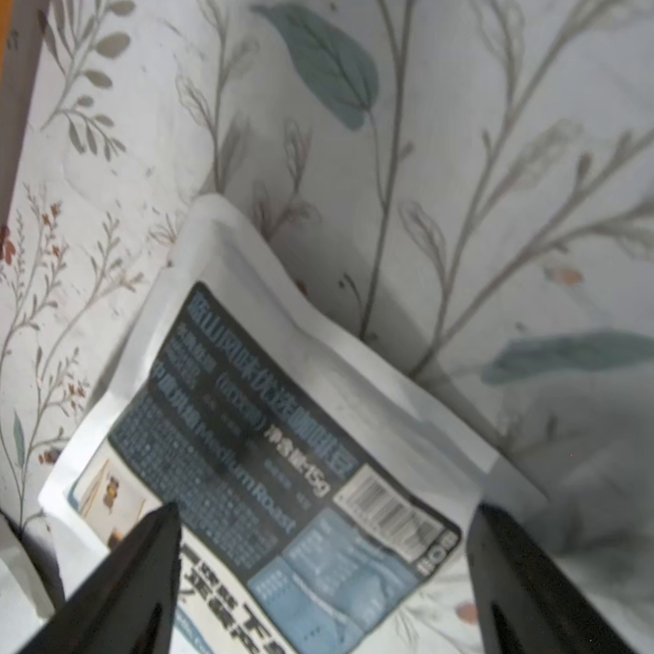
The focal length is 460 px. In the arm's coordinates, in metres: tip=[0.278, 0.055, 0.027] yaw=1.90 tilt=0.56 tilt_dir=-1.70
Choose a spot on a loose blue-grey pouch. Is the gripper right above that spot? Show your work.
Loose blue-grey pouch: pixel (264, 439)
Where the gripper would land: (356, 504)
Offset right in the picture ≈ -0.024 m
Offset up in the picture ≈ 0.009 m
Picture right, in the arm's axes = (cos(yaw), sin(yaw)) = (cos(1.90), sin(1.90)) = (-0.323, 0.946)
Picture up, in the arm's axes = (-sin(yaw), cos(yaw)) = (-0.946, -0.323)
Move = offset right × picture right + offset up × picture up = -0.024 × (-0.323, 0.946) + 0.009 × (-0.946, -0.323) = (-0.001, -0.026) m
New position = tip + move = (0.278, 0.055) + (-0.001, -0.026) = (0.277, 0.029) m
Length of the move = √((-0.001)² + (-0.026)²) = 0.026 m
Lined up (within 0.02 m)? 0.026 ≥ 0.02, so no
